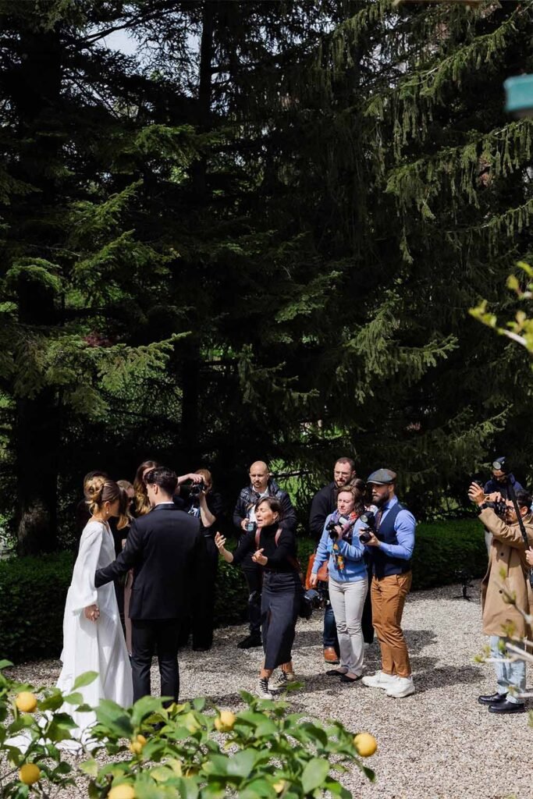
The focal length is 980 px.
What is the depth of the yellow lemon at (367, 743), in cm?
290.2
